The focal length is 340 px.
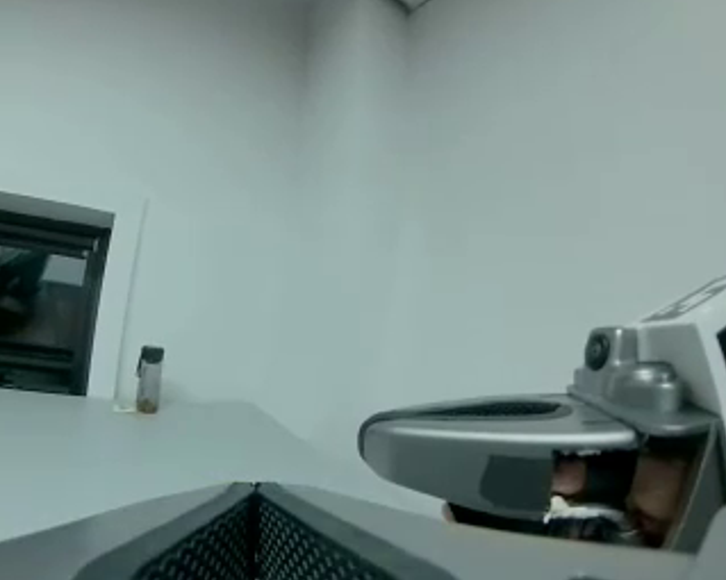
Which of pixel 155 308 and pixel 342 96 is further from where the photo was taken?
pixel 342 96

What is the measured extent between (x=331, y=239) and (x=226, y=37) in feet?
3.256

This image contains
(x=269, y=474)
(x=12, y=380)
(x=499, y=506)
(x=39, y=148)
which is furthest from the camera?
(x=12, y=380)

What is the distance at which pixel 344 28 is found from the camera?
3.951ft

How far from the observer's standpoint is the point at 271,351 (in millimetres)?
1209

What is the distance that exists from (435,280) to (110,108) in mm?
1196

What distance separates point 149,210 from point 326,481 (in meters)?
0.977

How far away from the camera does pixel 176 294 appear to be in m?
1.024

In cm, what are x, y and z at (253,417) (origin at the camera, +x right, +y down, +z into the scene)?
(-33.9, 41.6, 102.6)

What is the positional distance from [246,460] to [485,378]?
60.7 centimetres

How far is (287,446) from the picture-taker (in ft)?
2.717

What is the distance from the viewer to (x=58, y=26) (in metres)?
0.745

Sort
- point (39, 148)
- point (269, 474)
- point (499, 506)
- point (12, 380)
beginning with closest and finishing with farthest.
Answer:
1. point (499, 506)
2. point (269, 474)
3. point (39, 148)
4. point (12, 380)

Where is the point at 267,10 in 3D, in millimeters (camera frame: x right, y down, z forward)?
(-343, -1298, 1324)

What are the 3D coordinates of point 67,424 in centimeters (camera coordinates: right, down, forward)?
(-67.5, 31.7, 56.7)

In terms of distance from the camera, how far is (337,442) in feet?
3.210

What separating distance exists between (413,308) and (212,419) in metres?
0.692

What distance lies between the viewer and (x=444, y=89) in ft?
3.672

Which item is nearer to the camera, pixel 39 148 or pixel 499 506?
pixel 499 506

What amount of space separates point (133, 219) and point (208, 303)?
0.385 m

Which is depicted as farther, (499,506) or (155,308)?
(155,308)

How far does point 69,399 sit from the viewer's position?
0.719 meters

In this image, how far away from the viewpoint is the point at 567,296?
2.528 feet
